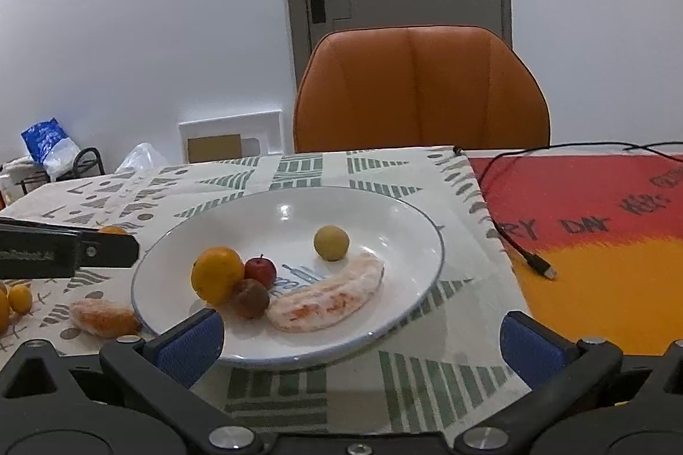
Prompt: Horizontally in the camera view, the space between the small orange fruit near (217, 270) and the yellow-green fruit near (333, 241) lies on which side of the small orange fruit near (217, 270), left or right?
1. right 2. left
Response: 1

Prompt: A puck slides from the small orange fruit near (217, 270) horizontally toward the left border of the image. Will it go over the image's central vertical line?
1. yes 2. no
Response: 2

